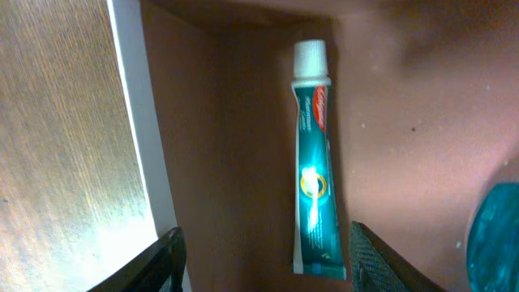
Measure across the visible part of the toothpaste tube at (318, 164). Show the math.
Real span ≈ 14.4 cm
Edge pixels: (318, 40), (319, 275)
Span in pixels = √((319 - 318)² + (275 - 40)²) = 235 px
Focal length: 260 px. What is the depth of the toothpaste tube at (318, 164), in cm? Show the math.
Distance = focal length × real span / span in pixels = 260 × 14.4 / 235 = 15.9 cm
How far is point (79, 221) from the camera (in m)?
0.207
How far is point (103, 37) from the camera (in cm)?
17.3
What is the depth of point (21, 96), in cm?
19.1
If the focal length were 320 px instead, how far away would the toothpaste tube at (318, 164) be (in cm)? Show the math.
Distance = focal length × real span / span in pixels = 320 × 14.4 / 235 = 19.6 cm
